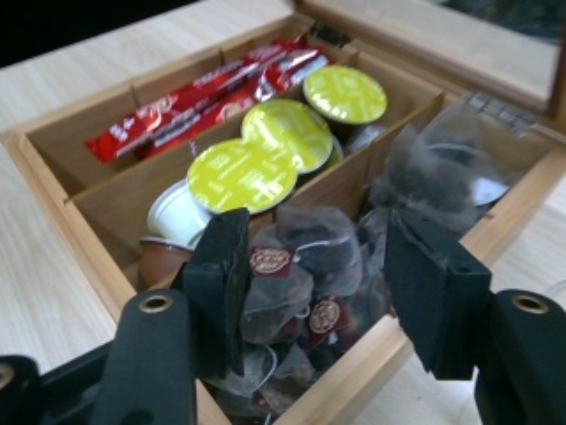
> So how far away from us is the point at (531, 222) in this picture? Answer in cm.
26.5
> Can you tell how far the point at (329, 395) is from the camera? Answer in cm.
12.5
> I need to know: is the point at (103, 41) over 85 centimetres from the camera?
No.
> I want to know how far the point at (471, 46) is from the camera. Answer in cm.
21.6
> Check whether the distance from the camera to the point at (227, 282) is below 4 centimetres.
No.
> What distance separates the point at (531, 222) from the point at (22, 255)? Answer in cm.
34.6
